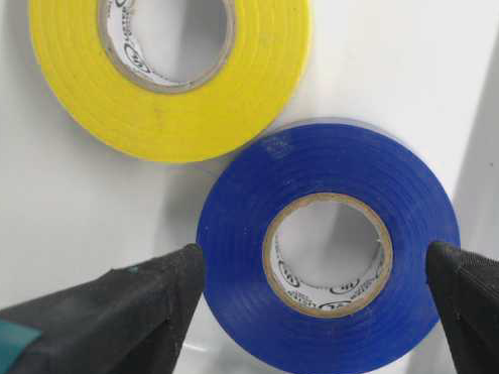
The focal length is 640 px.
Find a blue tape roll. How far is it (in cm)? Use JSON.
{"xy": [236, 253], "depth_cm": 17.9}
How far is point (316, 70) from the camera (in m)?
0.19
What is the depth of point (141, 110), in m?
0.17
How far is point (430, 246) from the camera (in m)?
0.16
